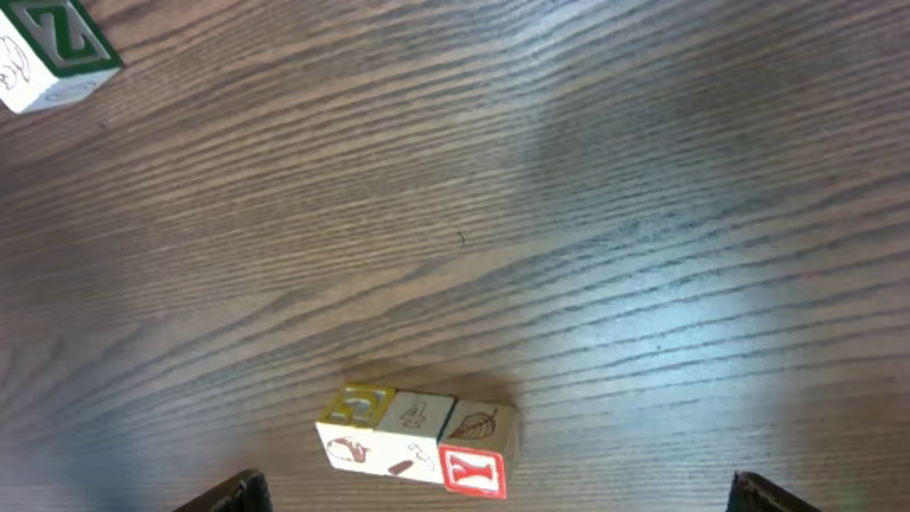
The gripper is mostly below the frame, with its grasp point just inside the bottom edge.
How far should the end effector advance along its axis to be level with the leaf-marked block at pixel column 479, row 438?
approx. 4.8 inches
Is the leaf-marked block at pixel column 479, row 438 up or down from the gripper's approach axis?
down
